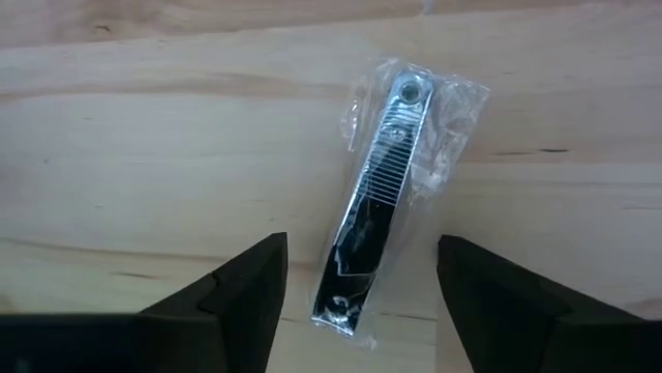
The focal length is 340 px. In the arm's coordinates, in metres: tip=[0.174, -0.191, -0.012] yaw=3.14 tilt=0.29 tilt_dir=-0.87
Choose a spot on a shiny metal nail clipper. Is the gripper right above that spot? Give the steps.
Shiny metal nail clipper: at (374, 207)
Spot straight below the gripper: (364, 244)
Error right in the picture ≈ 0.003 m
Error up in the picture ≈ 0.014 m
Picture right, in the arm's axes = (cos(yaw), sin(yaw)) = (cos(3.14), sin(3.14)) = (-1.000, 0.002)
Picture up, in the arm's axes = (-sin(yaw), cos(yaw)) = (-0.002, -1.000)
Move = error right × picture right + error up × picture up = 0.003 × (-1.000, 0.002) + 0.014 × (-0.002, -1.000) = (-0.003, -0.014) m
Goal = tip + move = (0.174, -0.191) + (-0.003, -0.014) = (0.171, -0.205) m
Length of the move = √((-0.003)² + (-0.014)²) = 0.014 m
Lined up (within 0.02 m)? 0.014 < 0.02, so yes
